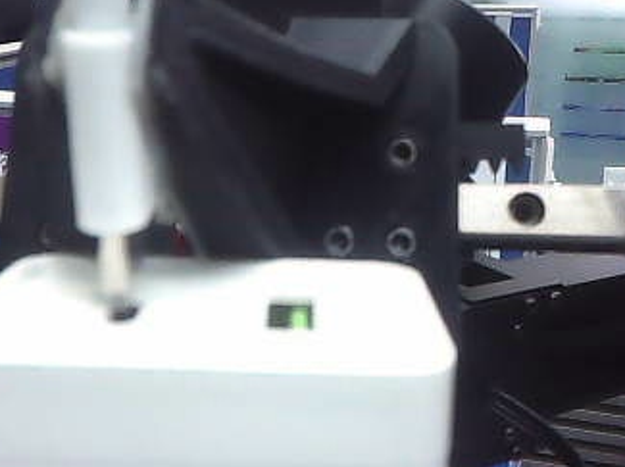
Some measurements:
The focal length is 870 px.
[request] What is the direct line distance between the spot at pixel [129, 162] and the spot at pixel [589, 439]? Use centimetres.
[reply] Around 203.4 centimetres.
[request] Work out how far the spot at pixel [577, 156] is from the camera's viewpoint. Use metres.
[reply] Around 1.778 metres.
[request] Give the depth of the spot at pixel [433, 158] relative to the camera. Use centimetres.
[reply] Around 14.9 centimetres.
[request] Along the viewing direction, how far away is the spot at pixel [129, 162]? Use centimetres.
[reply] Around 8.3 centimetres.
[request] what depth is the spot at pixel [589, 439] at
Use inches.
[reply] Around 77.4 inches.
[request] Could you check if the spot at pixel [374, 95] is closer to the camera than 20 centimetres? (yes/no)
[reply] Yes.
